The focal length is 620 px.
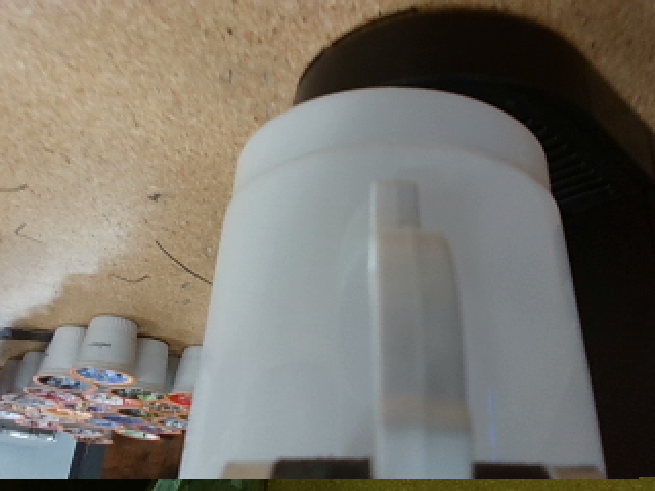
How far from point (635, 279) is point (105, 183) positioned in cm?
24.1

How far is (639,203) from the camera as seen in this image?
0.751ft

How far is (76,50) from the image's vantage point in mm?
230

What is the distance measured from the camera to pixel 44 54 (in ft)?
0.76

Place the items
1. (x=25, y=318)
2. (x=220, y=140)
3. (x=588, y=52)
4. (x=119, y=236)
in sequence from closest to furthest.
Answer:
(x=588, y=52), (x=220, y=140), (x=119, y=236), (x=25, y=318)

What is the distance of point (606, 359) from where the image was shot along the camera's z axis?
0.22m

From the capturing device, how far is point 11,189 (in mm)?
324

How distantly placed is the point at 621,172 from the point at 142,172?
0.21m

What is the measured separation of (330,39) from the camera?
21.7cm

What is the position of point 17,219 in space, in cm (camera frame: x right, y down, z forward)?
(-18.0, -1.4, 35.4)

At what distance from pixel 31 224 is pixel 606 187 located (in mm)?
301

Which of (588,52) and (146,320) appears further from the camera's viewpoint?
(146,320)

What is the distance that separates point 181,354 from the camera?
22.41 inches

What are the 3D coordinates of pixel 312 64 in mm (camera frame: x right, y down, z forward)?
(-9, -65, 226)

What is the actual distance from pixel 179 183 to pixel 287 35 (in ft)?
0.38

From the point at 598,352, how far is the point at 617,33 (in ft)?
0.35

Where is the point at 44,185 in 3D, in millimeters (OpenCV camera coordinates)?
(-148, -30, 317)

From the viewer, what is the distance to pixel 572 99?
0.19 meters

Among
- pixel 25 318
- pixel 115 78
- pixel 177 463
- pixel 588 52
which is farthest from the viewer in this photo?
pixel 177 463

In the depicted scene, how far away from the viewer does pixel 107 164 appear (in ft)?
0.97

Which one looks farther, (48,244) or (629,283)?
(48,244)

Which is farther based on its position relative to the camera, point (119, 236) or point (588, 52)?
point (119, 236)

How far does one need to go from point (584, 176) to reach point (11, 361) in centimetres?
58.2
